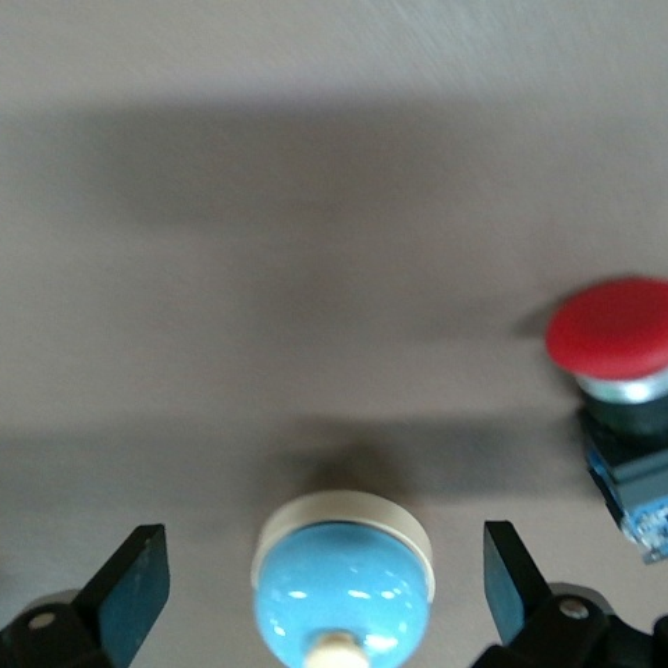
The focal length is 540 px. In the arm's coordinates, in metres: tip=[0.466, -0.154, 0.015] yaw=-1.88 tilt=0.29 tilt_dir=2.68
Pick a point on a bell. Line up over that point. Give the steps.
Bell: at (343, 592)
Going straight down, the gripper lands at: (331, 484)
Offset right in the image ≈ 0.005 m
Offset up in the image ≈ -0.017 m
Image right, in the arm's axes = (cos(yaw), sin(yaw)) = (cos(-1.88), sin(-1.88)) = (-0.304, -0.953)
Image up, in the arm's axes = (-sin(yaw), cos(yaw)) = (0.953, -0.304)
Move = offset right × image right + offset up × image up = 0.005 × (-0.304, -0.953) + (-0.017) × (0.953, -0.304) = (-0.018, 0.000) m
Target = tip + move = (0.466, -0.154) + (-0.018, 0.000) = (0.448, -0.154) m
Length of the move = √((-0.018)² + 0.000²) = 0.018 m
Lined up already (within 0.02 m)? 0.018 < 0.02, so yes
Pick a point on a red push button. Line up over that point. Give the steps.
Red push button: at (645, 405)
Going straight down, the gripper lands at: (331, 484)
Offset right in the image ≈ 0.083 m
Offset up in the image ≈ 0.050 m
Image right, in the arm's axes = (cos(yaw), sin(yaw)) = (cos(-1.88), sin(-1.88)) = (-0.304, -0.953)
Image up, in the arm's axes = (-sin(yaw), cos(yaw)) = (0.953, -0.304)
Move = offset right × image right + offset up × image up = 0.083 × (-0.304, -0.953) + 0.050 × (0.953, -0.304) = (0.022, -0.094) m
Target = tip + move = (0.466, -0.154) + (0.022, -0.094) = (0.488, -0.248) m
Length of the move = √(0.022² + (-0.094)²) = 0.097 m
Lined up already (within 0.02 m)? 0.097 ≥ 0.02, so no
